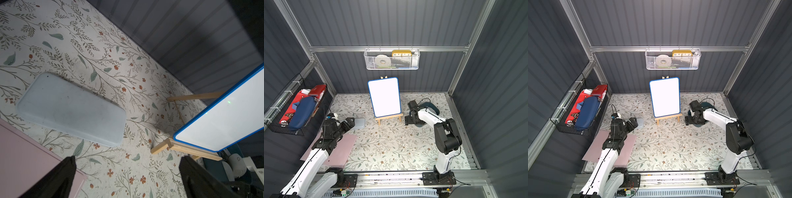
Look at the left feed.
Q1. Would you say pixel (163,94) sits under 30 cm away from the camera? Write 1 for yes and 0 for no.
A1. 0

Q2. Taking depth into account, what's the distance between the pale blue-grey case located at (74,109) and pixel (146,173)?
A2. 23.4 cm.

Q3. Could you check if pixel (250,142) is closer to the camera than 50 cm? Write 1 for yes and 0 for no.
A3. 0

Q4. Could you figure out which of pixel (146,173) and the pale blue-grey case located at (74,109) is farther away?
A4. Pixel (146,173).

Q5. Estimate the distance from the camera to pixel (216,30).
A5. 41.9 cm.

